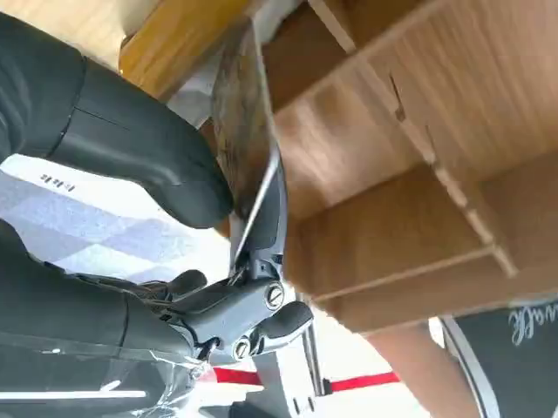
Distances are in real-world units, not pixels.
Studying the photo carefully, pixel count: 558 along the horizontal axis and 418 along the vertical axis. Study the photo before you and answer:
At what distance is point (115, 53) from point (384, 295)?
0.681ft

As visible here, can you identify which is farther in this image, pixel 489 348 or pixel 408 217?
pixel 489 348

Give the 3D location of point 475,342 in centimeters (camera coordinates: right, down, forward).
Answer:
(34.3, 23.5, 68.3)

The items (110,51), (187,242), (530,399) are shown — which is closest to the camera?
(110,51)

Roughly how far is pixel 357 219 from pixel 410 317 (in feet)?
0.211

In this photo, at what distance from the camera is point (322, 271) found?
23.7 centimetres

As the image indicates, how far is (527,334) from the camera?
0.661 m

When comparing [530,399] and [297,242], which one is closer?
[297,242]

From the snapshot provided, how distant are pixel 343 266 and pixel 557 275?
0.340ft

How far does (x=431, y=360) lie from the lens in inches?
27.79

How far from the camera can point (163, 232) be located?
6.833ft

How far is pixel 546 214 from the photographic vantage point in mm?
205

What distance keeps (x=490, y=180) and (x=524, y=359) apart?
22.52 inches

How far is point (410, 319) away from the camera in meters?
0.226

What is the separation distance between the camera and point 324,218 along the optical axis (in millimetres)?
249

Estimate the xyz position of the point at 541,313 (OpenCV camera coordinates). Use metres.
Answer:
(0.443, 0.178, 0.668)

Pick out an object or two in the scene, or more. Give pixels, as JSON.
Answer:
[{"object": "thin card", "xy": [246, 113]}, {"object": "wooden desk structure", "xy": [420, 131]}]

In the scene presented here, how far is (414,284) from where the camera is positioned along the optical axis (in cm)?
23.0
